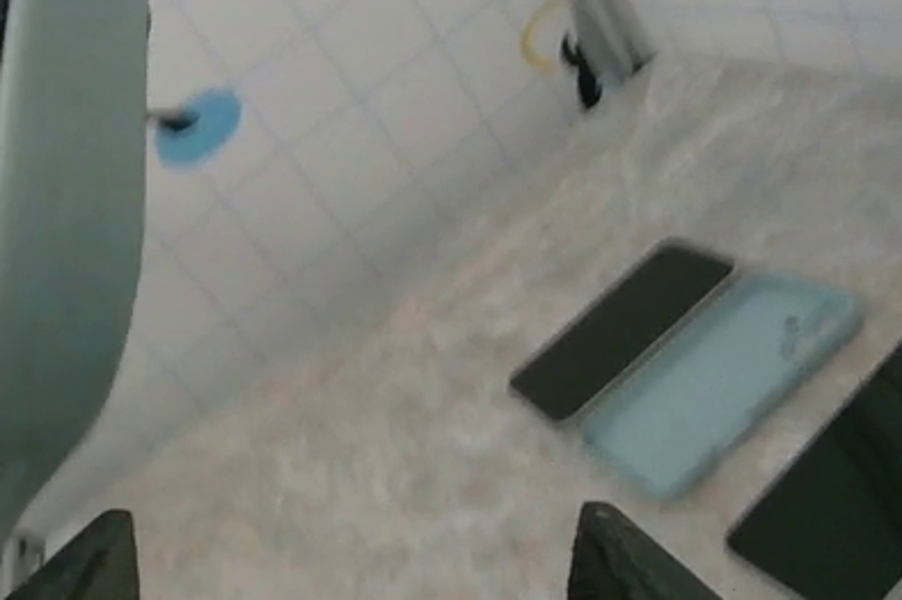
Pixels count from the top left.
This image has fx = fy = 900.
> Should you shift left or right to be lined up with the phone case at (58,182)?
Left.
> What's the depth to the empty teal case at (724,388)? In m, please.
0.466 m.
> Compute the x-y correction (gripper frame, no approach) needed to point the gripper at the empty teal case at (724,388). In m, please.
Right: 0.195 m; down: 0.207 m.
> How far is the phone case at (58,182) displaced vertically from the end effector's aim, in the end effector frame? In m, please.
Up: 0.047 m.
